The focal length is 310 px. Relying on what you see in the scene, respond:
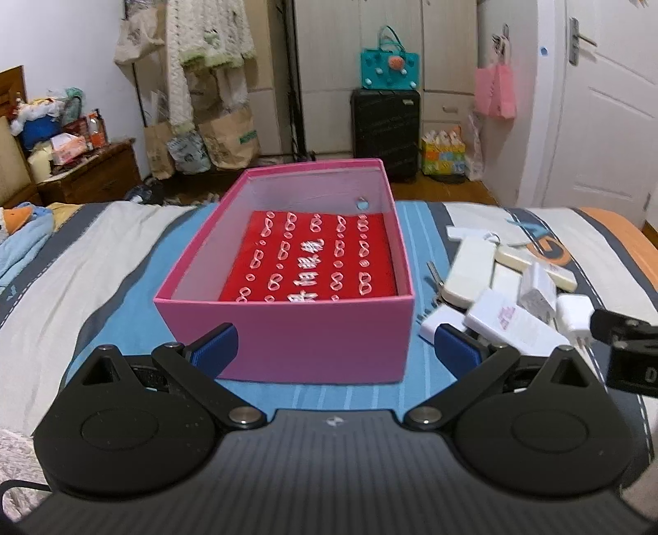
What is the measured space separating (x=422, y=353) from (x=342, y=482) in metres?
0.259

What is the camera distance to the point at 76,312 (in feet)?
1.126

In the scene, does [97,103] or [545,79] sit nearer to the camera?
[545,79]

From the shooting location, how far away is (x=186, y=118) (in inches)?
45.56

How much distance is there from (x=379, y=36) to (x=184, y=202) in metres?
1.472

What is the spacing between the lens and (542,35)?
76.6cm

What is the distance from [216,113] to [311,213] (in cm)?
146.6

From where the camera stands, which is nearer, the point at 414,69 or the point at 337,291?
the point at 337,291

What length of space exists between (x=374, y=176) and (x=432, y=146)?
1.394 meters

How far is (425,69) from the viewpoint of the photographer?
1.435 m

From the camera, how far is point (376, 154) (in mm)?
1537

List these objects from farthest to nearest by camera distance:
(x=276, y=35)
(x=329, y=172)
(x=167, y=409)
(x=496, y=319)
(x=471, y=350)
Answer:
1. (x=276, y=35)
2. (x=329, y=172)
3. (x=496, y=319)
4. (x=471, y=350)
5. (x=167, y=409)

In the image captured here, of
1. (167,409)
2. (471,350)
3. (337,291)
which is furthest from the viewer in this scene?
(337,291)

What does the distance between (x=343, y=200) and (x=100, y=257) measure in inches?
18.32

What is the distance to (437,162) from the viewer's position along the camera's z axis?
5.446ft

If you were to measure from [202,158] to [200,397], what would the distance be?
166.3 cm

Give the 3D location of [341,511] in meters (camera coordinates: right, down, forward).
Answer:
(0.001, 0.040, 0.036)

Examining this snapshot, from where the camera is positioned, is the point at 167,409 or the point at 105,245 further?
the point at 105,245

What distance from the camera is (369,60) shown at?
126.0cm

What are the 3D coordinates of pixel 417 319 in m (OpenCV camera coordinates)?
(0.089, 0.067, 0.314)

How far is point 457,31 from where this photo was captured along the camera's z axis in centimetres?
128.3

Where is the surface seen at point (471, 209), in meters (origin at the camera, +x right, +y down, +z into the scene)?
(0.250, -0.084, 0.515)

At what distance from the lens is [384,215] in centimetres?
41.9
